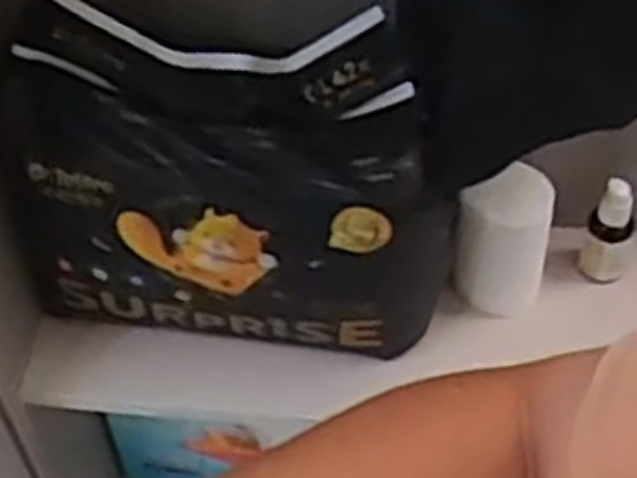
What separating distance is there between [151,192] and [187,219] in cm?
3.2

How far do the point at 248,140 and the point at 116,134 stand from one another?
9.2 cm

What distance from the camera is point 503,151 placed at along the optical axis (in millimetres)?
704

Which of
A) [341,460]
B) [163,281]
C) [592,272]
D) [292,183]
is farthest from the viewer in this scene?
[592,272]

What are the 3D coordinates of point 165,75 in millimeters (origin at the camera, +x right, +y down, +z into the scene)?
(-107, -114, 785)

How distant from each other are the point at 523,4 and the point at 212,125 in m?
0.227

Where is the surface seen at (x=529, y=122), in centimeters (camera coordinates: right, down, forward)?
(12.6, -7.0, 67.4)

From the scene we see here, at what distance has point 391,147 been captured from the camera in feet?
2.450

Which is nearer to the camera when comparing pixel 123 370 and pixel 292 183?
pixel 292 183

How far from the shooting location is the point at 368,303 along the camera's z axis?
820 mm

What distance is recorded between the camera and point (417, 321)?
2.807ft

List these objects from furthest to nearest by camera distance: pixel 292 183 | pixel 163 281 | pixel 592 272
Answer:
pixel 592 272 → pixel 163 281 → pixel 292 183

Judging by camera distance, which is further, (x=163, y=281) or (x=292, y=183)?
(x=163, y=281)

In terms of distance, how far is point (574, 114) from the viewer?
669 millimetres

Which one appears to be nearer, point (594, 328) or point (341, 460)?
point (341, 460)

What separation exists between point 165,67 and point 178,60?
0.034 feet

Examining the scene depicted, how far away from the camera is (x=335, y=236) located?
76.2 cm

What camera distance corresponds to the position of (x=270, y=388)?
88.9 centimetres

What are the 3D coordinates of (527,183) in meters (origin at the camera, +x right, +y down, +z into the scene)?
(0.152, -0.040, 0.821)

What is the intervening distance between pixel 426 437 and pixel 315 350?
468 mm

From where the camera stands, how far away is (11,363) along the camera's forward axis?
87.8 centimetres

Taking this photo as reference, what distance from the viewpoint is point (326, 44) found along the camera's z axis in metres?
0.773

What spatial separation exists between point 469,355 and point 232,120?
0.291 metres
